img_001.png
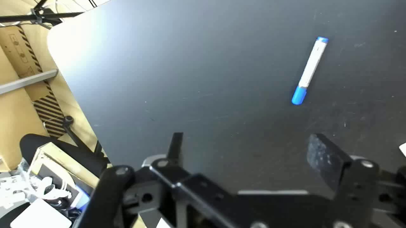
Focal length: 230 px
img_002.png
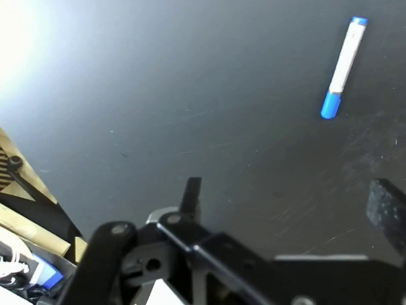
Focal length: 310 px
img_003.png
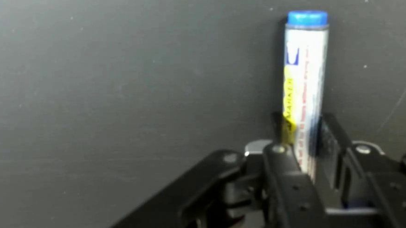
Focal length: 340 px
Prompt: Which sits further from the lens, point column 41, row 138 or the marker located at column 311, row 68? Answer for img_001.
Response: point column 41, row 138

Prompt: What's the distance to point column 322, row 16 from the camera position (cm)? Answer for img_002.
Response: 36.9

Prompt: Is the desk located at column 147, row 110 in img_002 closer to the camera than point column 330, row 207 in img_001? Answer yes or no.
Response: no

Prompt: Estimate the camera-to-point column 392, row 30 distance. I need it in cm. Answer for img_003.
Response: 15.7

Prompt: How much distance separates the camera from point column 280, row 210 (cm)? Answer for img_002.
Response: 54.0

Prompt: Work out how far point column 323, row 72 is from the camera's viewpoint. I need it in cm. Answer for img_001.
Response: 44.0

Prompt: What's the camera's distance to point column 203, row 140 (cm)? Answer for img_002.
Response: 50.1

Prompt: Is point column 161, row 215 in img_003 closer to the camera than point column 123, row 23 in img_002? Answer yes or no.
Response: yes

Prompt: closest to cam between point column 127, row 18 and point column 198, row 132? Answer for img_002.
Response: point column 127, row 18

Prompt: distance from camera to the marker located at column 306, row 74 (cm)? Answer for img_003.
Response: 14.8

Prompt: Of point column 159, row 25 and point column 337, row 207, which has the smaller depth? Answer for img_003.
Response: point column 159, row 25

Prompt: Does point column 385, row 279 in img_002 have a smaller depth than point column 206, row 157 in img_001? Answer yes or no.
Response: yes

